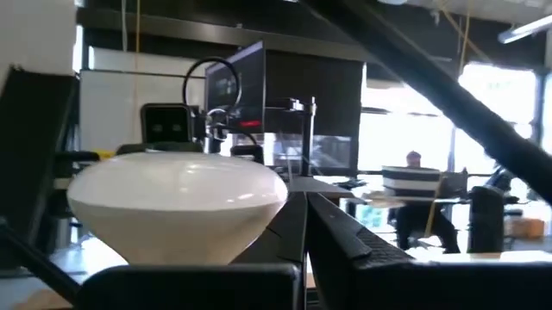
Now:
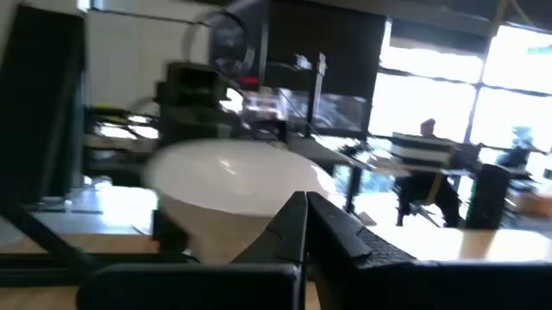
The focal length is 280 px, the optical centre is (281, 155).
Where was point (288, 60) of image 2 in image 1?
[285, 105]
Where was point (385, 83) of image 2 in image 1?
[369, 122]
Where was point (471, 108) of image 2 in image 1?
[450, 137]
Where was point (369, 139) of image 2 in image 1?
[359, 175]
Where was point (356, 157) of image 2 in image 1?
[351, 191]
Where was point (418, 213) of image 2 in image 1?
[418, 247]
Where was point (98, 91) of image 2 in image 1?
[90, 142]
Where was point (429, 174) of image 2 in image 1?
[423, 203]
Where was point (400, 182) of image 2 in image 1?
[396, 214]
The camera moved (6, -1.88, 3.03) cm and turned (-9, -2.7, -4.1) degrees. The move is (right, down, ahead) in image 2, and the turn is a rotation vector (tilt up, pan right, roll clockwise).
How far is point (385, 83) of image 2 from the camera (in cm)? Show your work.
Match in image 1: (369, 122)
Lens distortion: small
Corrected for the turn = (369, 122) rotated by (9, 2.7, 4.1) degrees = (391, 83)
Parallax in x = 391 - 385 = 6 px, too small to triangulate
Depth ≈ 336.6 cm
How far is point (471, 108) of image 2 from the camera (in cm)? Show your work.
Match in image 1: (450, 137)
Lens distortion: small
Corrected for the turn = (450, 137) rotated by (9, 2.7, 4.1) degrees = (475, 104)
Parallax in x = 475 - 471 = 4 px, too small to triangulate
Depth ≈ 346.4 cm
